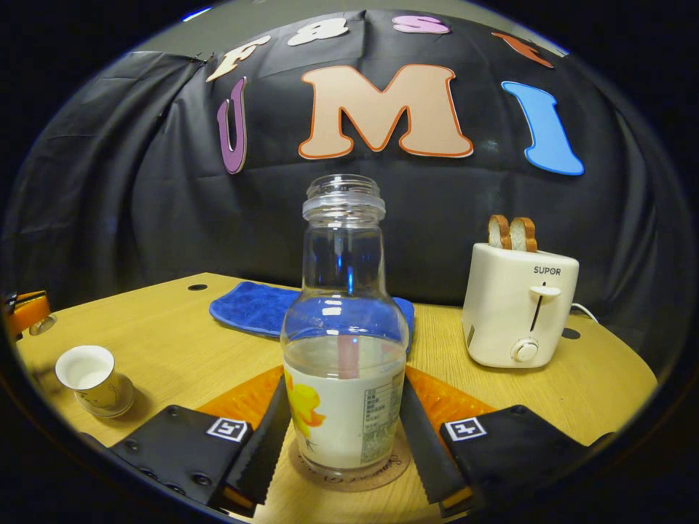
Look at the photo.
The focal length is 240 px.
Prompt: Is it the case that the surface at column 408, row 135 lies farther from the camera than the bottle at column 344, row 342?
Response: Yes

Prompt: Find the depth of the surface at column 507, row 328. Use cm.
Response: 21.1 cm

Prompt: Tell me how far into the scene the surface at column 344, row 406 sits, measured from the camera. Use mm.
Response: 85 mm

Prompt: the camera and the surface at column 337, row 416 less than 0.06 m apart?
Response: No

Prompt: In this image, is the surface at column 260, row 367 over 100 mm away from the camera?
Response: Yes

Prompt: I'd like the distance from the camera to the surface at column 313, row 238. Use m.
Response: 0.111 m

